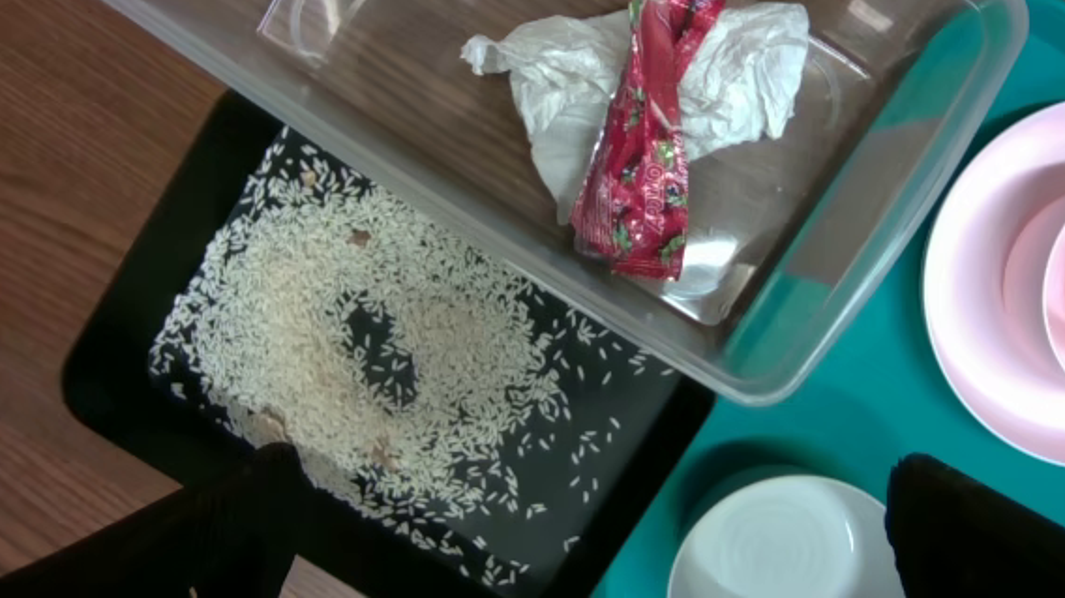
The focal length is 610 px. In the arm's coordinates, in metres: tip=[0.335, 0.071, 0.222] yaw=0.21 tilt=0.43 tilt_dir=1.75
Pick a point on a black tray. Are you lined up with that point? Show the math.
Black tray: at (120, 407)
Going straight down, the gripper lands at: (592, 316)
Gap right in the image ≈ -0.245 m
Gap up in the image ≈ -0.049 m
Image right, in the arm's axes = (cos(yaw), sin(yaw)) = (cos(0.21), sin(0.21)) = (0.978, 0.208)
Image up, in the arm's axes = (-sin(yaw), cos(yaw)) = (-0.208, 0.978)
Move = gap right × image right + gap up × image up = -0.245 × (0.978, 0.208) + (-0.049) × (-0.208, 0.978) = (-0.229, -0.099) m
Target = tip + move = (0.335, 0.071) + (-0.229, -0.099) = (0.106, -0.028) m
Length of the move = √((-0.229)² + (-0.099)²) = 0.249 m
Lined up (within 0.02 m)? 0.249 ≥ 0.02, so no
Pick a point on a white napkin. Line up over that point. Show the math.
White napkin: at (563, 55)
Going straight down, the gripper lands at: (592, 316)
Gap right in the image ≈ -0.013 m
Gap up in the image ≈ 0.118 m
Image right, in the arm's axes = (cos(yaw), sin(yaw)) = (cos(0.21), sin(0.21)) = (0.978, 0.208)
Image up, in the arm's axes = (-sin(yaw), cos(yaw)) = (-0.208, 0.978)
Move = gap right × image right + gap up × image up = -0.013 × (0.978, 0.208) + 0.118 × (-0.208, 0.978) = (-0.037, 0.113) m
Target = tip + move = (0.335, 0.071) + (-0.037, 0.113) = (0.298, 0.184) m
Length of the move = √((-0.037)² + 0.113²) = 0.119 m
Already lined up (within 0.02 m)? 0.119 ≥ 0.02, so no
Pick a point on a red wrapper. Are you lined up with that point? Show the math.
Red wrapper: at (629, 220)
Going straight down, the gripper lands at: (592, 316)
Gap right in the image ≈ 0.016 m
Gap up in the image ≈ 0.049 m
Image right, in the arm's axes = (cos(yaw), sin(yaw)) = (cos(0.21), sin(0.21)) = (0.978, 0.208)
Image up, in the arm's axes = (-sin(yaw), cos(yaw)) = (-0.208, 0.978)
Move = gap right × image right + gap up × image up = 0.016 × (0.978, 0.208) + 0.049 × (-0.208, 0.978) = (0.005, 0.051) m
Target = tip + move = (0.335, 0.071) + (0.005, 0.051) = (0.340, 0.122) m
Length of the move = √(0.005² + 0.051²) = 0.051 m
Lined up (within 0.02 m)? 0.051 ≥ 0.02, so no
